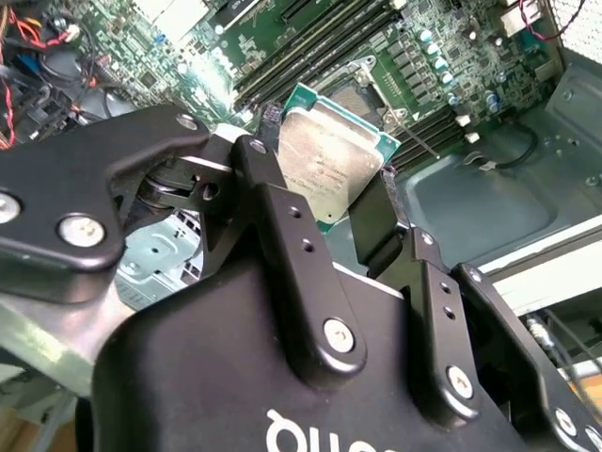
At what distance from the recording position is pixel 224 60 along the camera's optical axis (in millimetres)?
310

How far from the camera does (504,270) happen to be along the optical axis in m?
0.244

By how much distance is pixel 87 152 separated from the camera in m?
0.076

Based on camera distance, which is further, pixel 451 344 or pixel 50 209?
pixel 451 344

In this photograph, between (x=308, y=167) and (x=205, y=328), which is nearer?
(x=205, y=328)

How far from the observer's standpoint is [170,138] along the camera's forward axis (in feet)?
0.311

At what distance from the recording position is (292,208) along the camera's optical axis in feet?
0.299

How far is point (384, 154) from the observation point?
149 millimetres

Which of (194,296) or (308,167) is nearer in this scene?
(194,296)

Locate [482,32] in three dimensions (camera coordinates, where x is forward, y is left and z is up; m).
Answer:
(0.291, -0.145, 0.152)

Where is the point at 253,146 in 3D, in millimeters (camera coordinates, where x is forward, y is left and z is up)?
(112, 14, 23)

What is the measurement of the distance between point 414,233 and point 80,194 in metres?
0.099

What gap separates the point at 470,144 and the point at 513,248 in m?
0.143

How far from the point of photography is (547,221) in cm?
24.0

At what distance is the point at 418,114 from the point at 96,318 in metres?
0.326

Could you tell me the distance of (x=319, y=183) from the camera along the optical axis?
0.153m

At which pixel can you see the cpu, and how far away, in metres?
(324, 155), 0.145 metres

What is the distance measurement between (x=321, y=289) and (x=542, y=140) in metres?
0.302
